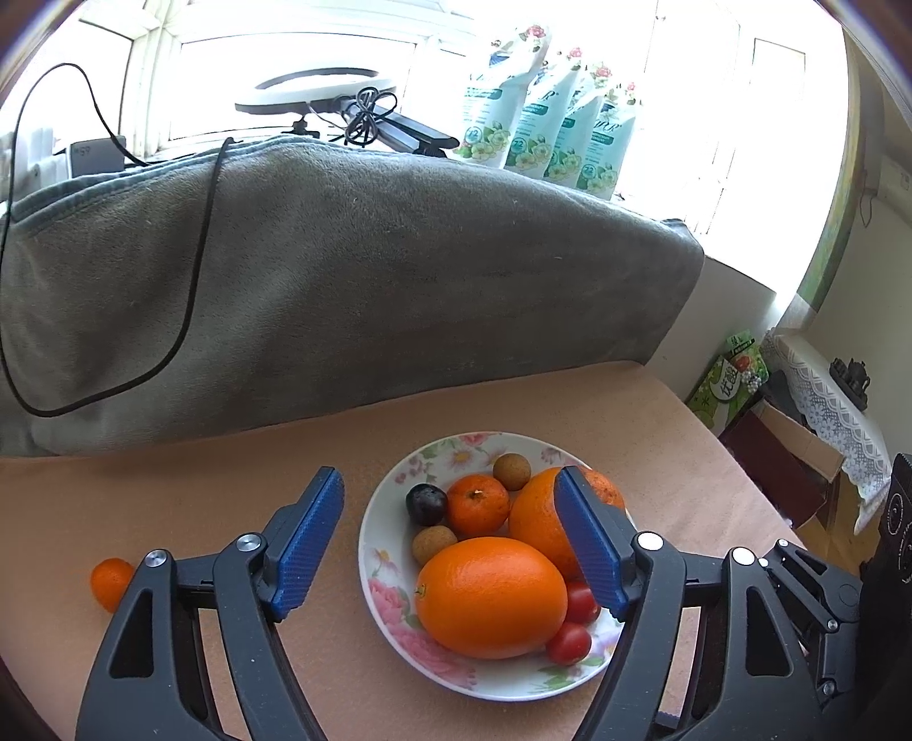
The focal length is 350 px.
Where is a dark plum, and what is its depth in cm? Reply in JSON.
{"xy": [426, 504], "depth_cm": 19.2}
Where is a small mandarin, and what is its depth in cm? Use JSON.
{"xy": [477, 502], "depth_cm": 19.6}
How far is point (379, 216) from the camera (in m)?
0.170
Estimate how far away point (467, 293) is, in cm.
23.4
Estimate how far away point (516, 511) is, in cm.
19.4
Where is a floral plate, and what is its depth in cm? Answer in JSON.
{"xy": [394, 593], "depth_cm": 15.7}
